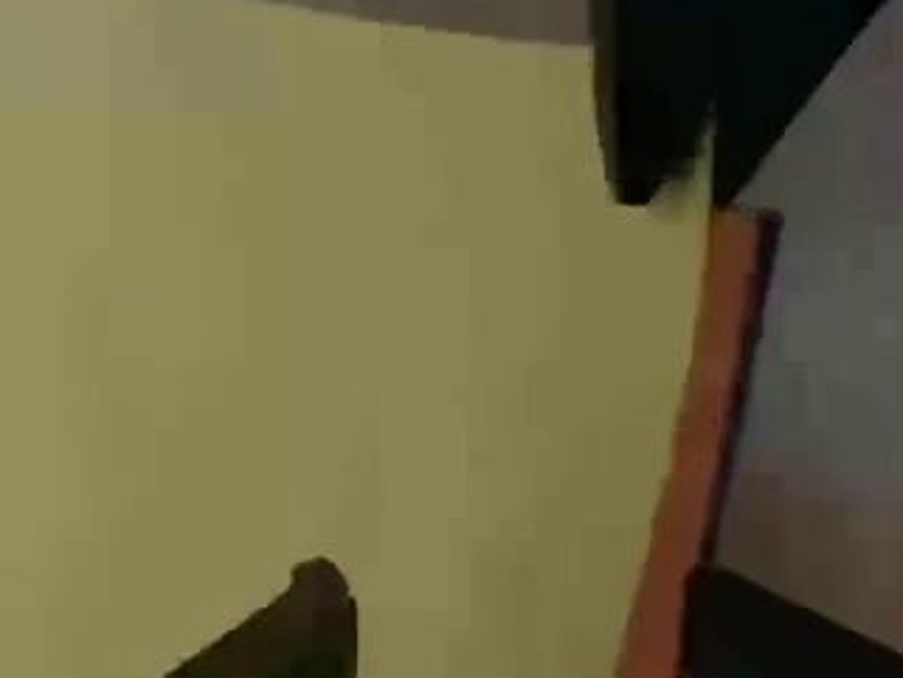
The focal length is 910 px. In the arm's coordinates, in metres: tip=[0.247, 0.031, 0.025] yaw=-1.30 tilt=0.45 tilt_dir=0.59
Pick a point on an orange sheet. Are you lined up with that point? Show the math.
Orange sheet: at (654, 670)
Going straight down, the gripper lands at: (524, 596)
Error right in the picture ~ 0.018 m
Error up in the picture ~ -0.010 m
Picture right, in the arm's axes = (cos(yaw), sin(yaw)) = (cos(-1.30), sin(-1.30)) = (0.267, -0.964)
Picture up, in the arm's axes = (-sin(yaw), cos(yaw)) = (0.964, 0.267)
Move = error right * picture right + error up * picture up = 0.018 * (0.267, -0.964) + (-0.010) * (0.964, 0.267) = (-0.005, -0.020) m
New position = tip + move = (0.247, 0.031) + (-0.005, -0.020) = (0.242, 0.011) m
Distance to move = sqrt((-0.005)**2 + (-0.020)**2) = 0.021 m
Lined up (within 0.02 m)? 0.021 >= 0.02, so no
